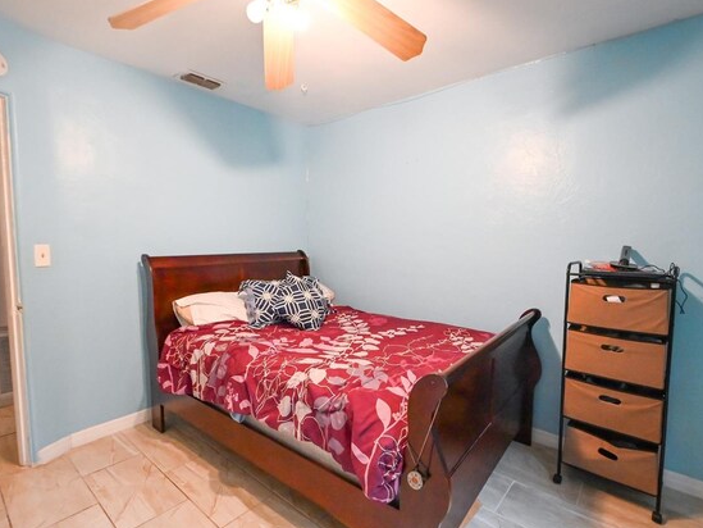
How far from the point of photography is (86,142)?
7.21ft

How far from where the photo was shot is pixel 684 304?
176cm

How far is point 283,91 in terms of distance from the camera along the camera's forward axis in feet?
8.72

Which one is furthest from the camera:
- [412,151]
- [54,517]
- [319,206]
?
[319,206]

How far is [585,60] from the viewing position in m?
1.99

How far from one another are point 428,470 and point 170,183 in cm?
245

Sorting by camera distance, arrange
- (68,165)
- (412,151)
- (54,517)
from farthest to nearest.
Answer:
(412,151), (68,165), (54,517)

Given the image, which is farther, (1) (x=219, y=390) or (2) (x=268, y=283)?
(2) (x=268, y=283)

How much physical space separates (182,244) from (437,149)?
2.02m

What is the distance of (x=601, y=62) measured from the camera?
6.39ft

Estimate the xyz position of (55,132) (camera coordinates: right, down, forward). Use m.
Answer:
(-1.70, -0.76, 2.08)

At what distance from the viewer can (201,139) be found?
107 inches

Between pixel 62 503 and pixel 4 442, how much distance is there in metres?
0.89

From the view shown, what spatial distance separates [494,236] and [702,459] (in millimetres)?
1558

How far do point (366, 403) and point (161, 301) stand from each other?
1720 millimetres

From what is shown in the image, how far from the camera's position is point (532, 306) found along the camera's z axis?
2.24 meters

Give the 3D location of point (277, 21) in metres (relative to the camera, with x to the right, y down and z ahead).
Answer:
(-0.29, -0.94, 1.37)

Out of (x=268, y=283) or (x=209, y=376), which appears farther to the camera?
(x=268, y=283)

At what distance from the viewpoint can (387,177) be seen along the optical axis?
2902mm

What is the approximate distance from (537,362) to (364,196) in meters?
1.83

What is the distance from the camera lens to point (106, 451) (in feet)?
7.11

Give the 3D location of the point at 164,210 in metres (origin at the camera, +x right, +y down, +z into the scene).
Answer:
(-1.33, -0.38, 2.55)
